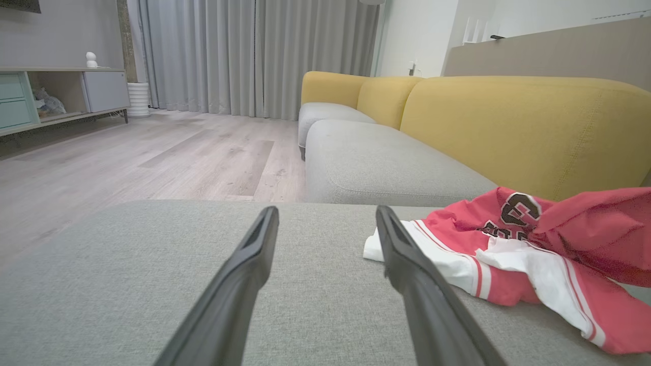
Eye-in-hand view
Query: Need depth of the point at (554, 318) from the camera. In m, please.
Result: 0.236 m
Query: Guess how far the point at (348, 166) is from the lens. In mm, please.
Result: 723 mm
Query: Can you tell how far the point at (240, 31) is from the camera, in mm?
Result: 3083 mm
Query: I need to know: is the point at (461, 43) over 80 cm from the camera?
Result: Yes
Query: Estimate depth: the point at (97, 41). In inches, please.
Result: 90.3 in
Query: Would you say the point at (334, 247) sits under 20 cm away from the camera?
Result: No
